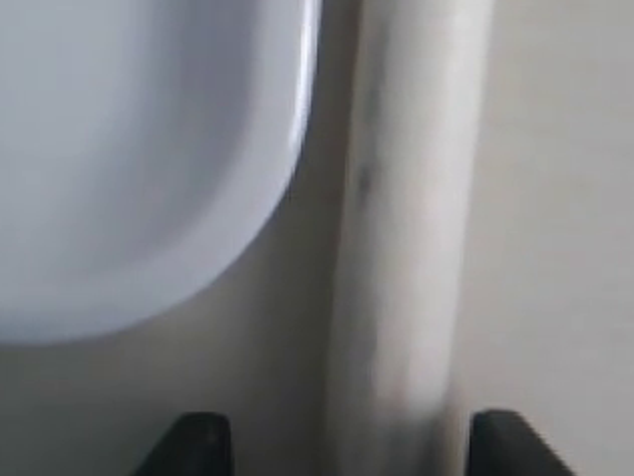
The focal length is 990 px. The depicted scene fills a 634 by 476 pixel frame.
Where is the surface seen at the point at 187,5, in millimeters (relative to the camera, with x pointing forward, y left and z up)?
(110, 14, 26)

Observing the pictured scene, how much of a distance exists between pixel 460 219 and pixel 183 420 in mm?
40

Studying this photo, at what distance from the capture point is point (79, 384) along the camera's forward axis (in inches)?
4.81

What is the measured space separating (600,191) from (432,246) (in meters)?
0.021

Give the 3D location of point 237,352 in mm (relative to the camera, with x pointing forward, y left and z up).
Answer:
(121, 10, -14)

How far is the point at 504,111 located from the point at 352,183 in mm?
20

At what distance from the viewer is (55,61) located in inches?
4.41

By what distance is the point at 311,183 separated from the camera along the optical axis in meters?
0.116

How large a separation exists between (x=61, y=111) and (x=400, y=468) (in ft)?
0.187

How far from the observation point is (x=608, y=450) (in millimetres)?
126

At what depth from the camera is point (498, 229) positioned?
0.118 meters

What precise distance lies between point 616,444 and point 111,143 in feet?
0.238

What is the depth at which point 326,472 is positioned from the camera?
0.120m

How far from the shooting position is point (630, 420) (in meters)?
0.124

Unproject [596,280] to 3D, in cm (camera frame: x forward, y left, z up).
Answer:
(12.0, -3.4, -0.5)

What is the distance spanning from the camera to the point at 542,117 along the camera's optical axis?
11.4cm

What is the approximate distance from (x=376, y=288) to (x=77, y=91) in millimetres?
41

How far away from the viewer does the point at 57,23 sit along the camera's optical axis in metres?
0.111
